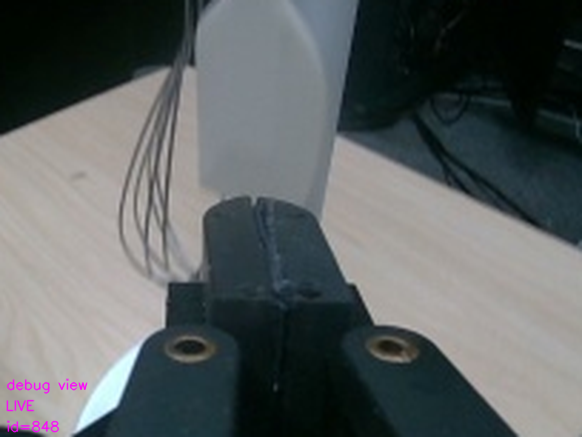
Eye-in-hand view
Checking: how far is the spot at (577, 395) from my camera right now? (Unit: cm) 40.0 centimeters
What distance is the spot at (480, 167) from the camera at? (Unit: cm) 174.1 centimeters
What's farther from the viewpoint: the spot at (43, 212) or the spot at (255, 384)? the spot at (43, 212)
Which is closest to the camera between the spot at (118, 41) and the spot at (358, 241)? the spot at (358, 241)
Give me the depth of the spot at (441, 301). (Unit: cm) 45.2 centimeters
